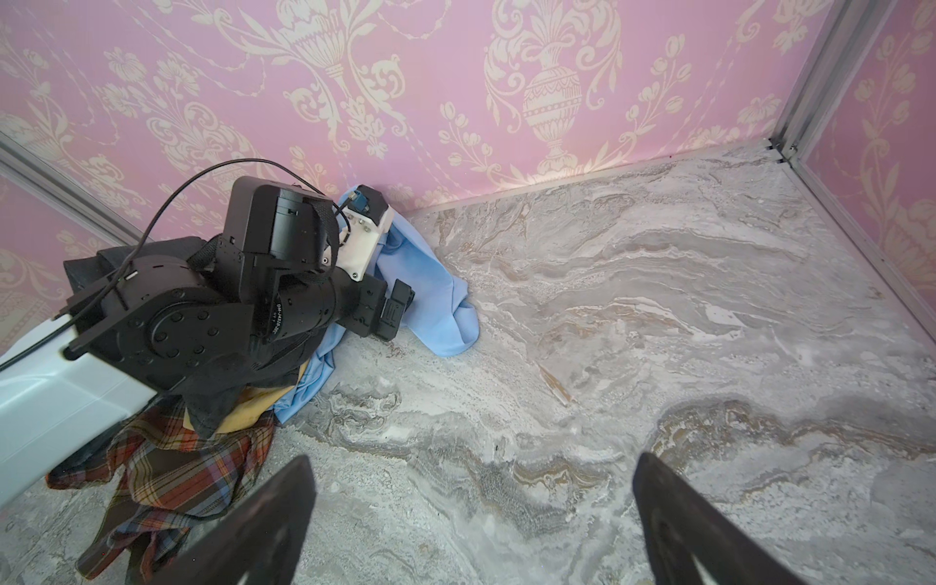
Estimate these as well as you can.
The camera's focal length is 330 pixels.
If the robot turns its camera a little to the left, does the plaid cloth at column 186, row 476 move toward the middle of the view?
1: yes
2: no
1
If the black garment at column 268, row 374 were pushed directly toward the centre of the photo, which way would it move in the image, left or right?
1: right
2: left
1
